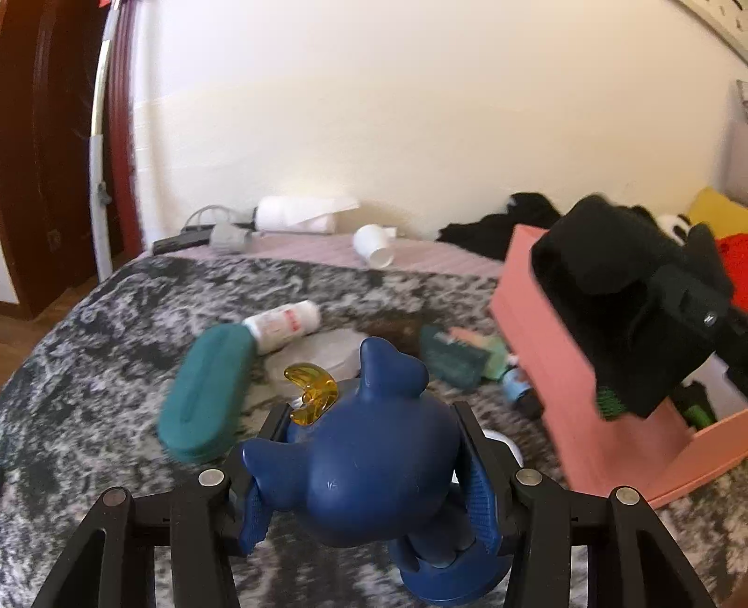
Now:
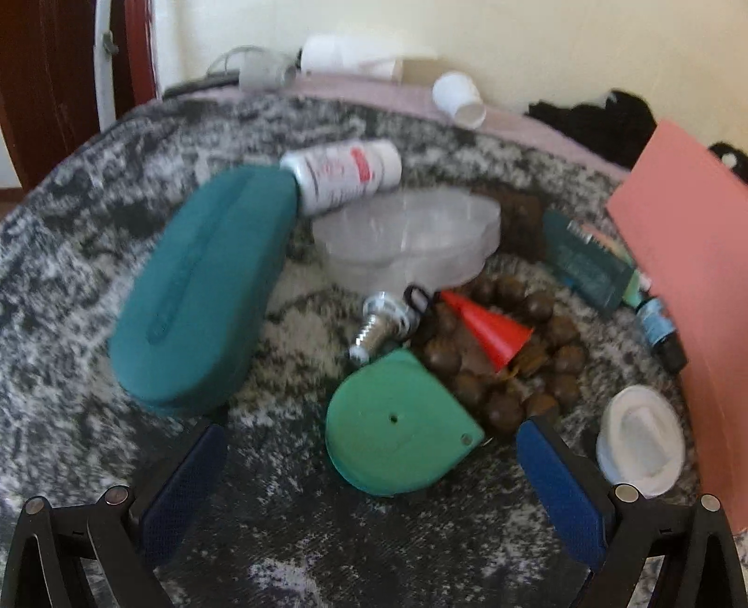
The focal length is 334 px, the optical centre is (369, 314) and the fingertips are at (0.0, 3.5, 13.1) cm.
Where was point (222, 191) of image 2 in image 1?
[211, 343]
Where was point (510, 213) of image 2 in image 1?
[392, 336]
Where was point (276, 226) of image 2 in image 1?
[243, 364]
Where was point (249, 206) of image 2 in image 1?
[228, 352]
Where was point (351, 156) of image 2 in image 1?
[285, 316]
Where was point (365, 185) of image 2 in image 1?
[295, 333]
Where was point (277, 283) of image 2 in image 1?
[246, 395]
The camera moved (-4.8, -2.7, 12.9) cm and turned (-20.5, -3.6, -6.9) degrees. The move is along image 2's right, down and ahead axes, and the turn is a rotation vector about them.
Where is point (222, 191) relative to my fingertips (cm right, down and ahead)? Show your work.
Match in image 1: (211, 343)
Lens distortion: too large to triangulate
Depth ≈ 15.8 cm
Right of the camera ≈ -7.9 cm
Down from the camera ≈ -6.6 cm
Offset = (right, down, depth) - fingertips = (-7.9, -6.6, 15.8) - (0.0, 3.5, 13.1) = (-7.9, -10.1, 2.7) cm
Between the fingers? no
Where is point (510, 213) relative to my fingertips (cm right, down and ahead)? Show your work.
Match in image 1: (392, 336)
Lens distortion: too large to triangulate
Depth ≈ 21.9 cm
Right of the camera ≈ 10.2 cm
Down from the camera ≈ -7.3 cm
Offset = (right, down, depth) - fingertips = (10.2, -7.3, 21.9) - (0.0, 3.5, 13.1) = (10.2, -10.8, 8.8) cm
Between the fingers? no
